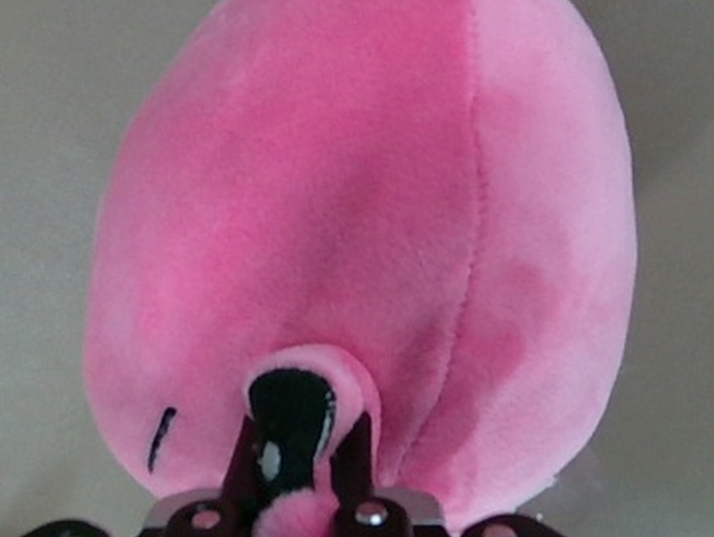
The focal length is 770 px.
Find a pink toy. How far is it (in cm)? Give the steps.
Position in the image: (367, 194)
Endpoints: (103, 432), (613, 86)
Apparent size = √((613 - 103)² + (432 - 86)²) = 616 px
True size ≈ 14.9 cm
Distance from the camera = focal length · true size / apparent size = 770 · 14.9 / 616 = 18.6 cm
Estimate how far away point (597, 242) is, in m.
0.178
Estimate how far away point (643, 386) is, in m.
0.327
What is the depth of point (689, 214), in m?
0.295
